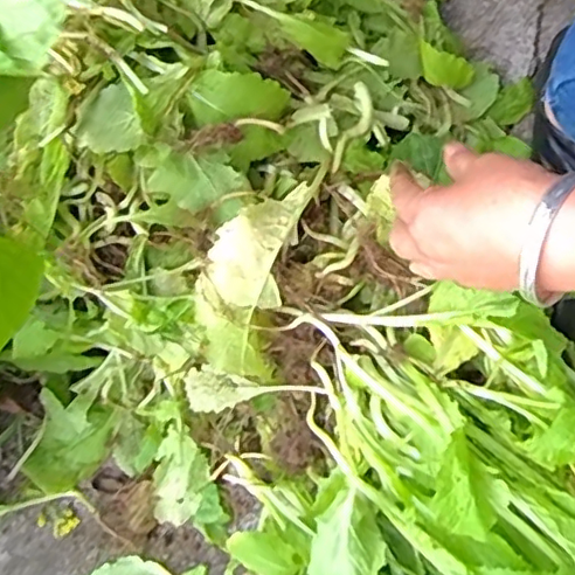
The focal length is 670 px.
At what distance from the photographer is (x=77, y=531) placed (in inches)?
20.27

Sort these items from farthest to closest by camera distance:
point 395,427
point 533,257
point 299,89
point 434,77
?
1. point 434,77
2. point 299,89
3. point 395,427
4. point 533,257

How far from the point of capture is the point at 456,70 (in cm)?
52.6

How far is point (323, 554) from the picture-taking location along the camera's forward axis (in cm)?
39.7

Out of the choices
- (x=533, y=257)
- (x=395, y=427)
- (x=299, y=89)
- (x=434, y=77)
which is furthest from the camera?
(x=434, y=77)

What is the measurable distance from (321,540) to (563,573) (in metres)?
0.137

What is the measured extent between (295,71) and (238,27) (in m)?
0.050

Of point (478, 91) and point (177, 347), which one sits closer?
point (177, 347)

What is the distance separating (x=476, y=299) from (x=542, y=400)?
0.229 ft

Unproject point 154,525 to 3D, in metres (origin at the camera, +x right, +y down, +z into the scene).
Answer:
(-0.097, 0.174, 0.502)

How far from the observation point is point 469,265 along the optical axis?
1.124 feet

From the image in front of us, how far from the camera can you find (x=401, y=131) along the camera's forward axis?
516 millimetres

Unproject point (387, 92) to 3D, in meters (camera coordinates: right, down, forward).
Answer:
(0.077, -0.151, 0.515)

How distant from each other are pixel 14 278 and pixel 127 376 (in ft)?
0.649

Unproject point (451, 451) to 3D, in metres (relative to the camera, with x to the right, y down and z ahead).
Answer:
(0.090, 0.089, 0.368)

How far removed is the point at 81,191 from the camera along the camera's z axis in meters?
0.461

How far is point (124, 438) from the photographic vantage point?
510 mm

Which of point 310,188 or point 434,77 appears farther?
point 434,77

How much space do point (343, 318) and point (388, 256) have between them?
0.052 metres

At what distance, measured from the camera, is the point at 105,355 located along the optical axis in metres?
0.496

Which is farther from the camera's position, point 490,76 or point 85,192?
point 490,76

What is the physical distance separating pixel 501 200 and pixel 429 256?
2.26 inches

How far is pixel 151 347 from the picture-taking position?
46.9cm
